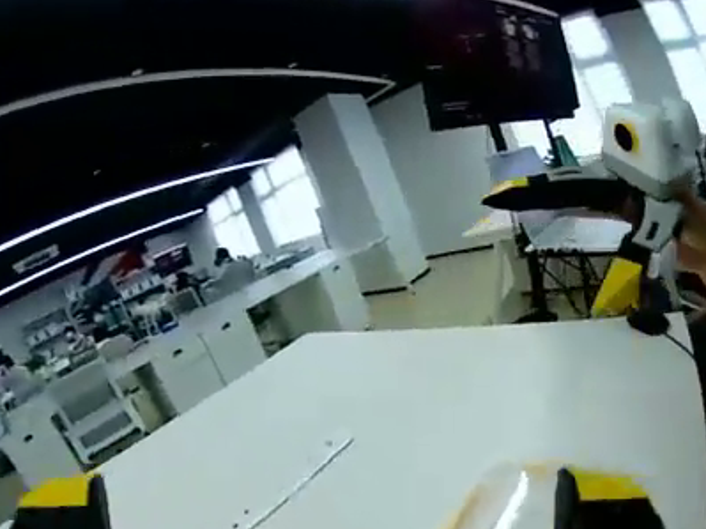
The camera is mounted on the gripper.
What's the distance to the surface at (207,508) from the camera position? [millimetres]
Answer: 500 mm.
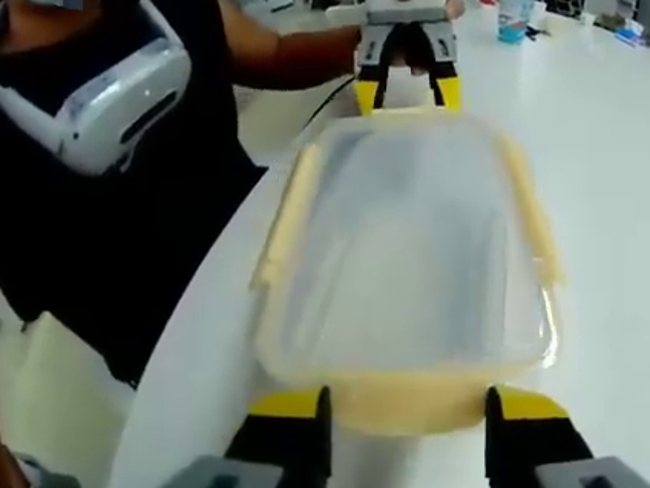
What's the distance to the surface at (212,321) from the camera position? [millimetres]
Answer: 248 mm.
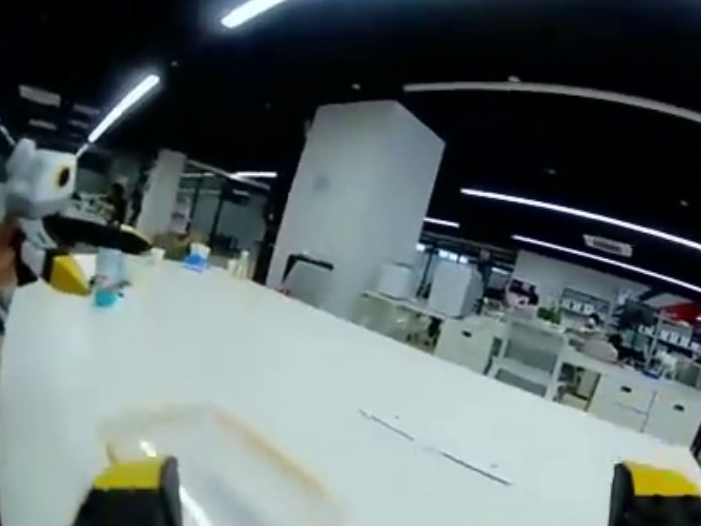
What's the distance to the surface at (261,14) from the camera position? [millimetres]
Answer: 2514 mm.
